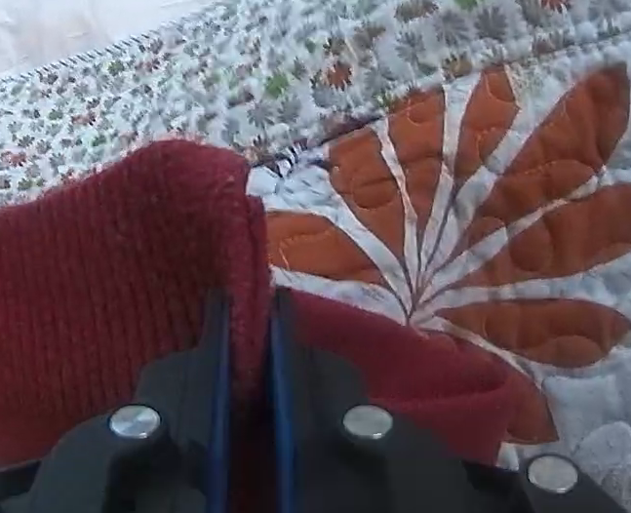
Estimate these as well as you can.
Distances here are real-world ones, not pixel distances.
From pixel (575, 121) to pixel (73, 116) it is 33.9 cm.
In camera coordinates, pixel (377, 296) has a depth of 20.8 cm.
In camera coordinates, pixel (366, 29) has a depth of 25.3 cm.
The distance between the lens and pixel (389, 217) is 21.8 cm.
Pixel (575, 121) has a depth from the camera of 20.6 cm.
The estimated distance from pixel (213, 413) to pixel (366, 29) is 21.2 cm.
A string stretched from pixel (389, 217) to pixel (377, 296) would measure 3.1 cm.
